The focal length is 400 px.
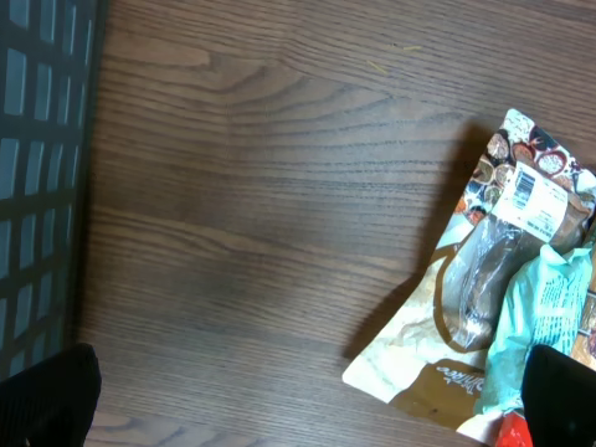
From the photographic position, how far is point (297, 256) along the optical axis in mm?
306

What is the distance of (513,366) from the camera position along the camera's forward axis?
0.260 meters

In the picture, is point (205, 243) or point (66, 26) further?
point (205, 243)

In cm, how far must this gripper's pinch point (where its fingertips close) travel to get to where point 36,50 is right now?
20.7

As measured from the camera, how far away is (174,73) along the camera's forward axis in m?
0.288

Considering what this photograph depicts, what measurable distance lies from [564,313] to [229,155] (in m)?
0.254

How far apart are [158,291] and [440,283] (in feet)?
0.680

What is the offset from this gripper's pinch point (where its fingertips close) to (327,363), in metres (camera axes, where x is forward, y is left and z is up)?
(0.223, -0.022, -0.077)

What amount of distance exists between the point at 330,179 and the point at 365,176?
0.026 meters

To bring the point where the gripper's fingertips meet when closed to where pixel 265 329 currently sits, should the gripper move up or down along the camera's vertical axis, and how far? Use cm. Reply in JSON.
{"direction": "down", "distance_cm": 4.8}

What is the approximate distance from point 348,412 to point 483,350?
0.119m

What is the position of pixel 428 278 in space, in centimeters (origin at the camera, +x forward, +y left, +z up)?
(28.1, -9.2, -3.9)

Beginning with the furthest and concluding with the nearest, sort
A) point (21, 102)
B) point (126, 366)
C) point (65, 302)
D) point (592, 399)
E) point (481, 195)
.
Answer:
point (126, 366) → point (65, 302) → point (481, 195) → point (21, 102) → point (592, 399)

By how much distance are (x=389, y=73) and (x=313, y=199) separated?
4.19 inches

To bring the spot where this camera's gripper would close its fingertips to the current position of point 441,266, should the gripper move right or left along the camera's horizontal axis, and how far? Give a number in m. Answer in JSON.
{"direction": "right", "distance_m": 0.098}

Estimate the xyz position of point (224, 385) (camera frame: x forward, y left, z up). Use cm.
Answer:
(31.9, 5.8, -12.8)

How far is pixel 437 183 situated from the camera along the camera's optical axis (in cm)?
30.2

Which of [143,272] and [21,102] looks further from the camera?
[143,272]

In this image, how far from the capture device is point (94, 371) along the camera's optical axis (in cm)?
9.6

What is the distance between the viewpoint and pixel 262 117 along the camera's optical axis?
0.293 m

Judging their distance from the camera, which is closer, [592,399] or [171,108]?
[592,399]

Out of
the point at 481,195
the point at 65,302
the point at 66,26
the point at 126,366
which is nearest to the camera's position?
the point at 66,26

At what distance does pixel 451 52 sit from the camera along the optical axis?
0.953ft

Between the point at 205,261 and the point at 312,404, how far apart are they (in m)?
0.143

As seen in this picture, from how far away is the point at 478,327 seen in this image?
0.904ft

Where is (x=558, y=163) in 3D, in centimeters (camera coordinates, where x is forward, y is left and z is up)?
(27.2, -17.9, 4.2)

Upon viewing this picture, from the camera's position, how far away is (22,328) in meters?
0.226
